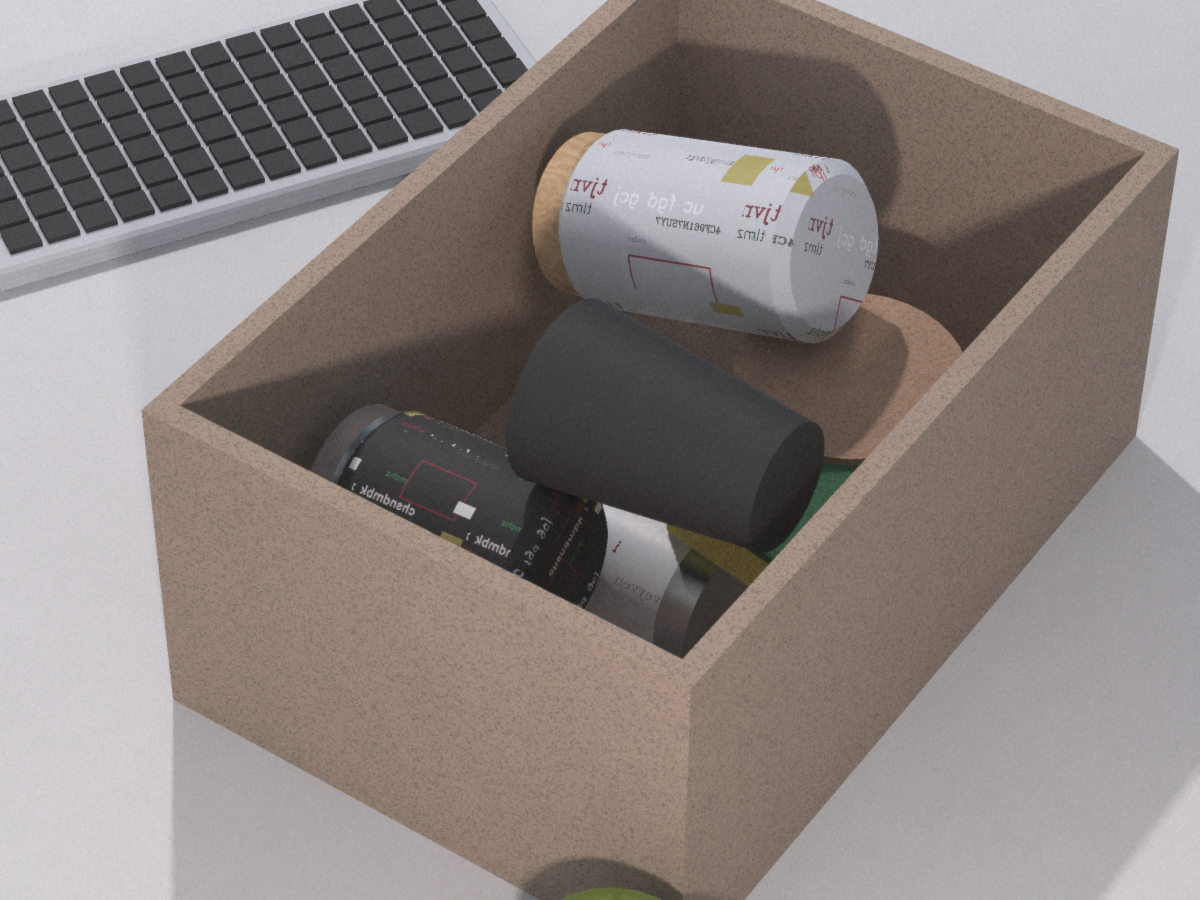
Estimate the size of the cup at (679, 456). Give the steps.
Physical size ≈ 12.5 cm
Edge pixels: (524, 367), (797, 524)
Size in pixels = sqrt((797 - 524)^2 + (524 - 367)^2) = 315 px
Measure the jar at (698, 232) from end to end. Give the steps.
Physical size ≈ 15.1 cm
Edge pixels: (533, 209), (876, 258)
Size in pixels = sqrt((876 - 533)^2 + (258 - 209)^2) = 346 px
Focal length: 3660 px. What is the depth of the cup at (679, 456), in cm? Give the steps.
Distance = focal length * physical size / size in pixels = 3660 * 12.5 / 315 = 145.2 cm
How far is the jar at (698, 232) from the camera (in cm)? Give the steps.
Distance = focal length * physical size / size in pixels = 3660 * 15.1 / 346 = 159.7 cm
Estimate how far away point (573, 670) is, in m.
1.38
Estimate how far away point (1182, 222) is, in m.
1.79
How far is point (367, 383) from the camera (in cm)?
157.2
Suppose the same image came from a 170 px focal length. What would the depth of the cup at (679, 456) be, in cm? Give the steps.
Distance = focal length * physical size / size in pixels = 170 * 12.5 / 315 = 6.7 cm
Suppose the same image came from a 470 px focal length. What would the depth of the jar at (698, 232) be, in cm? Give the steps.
Distance = focal length * physical size / size in pixels = 470 * 15.1 / 346 = 20.5 cm
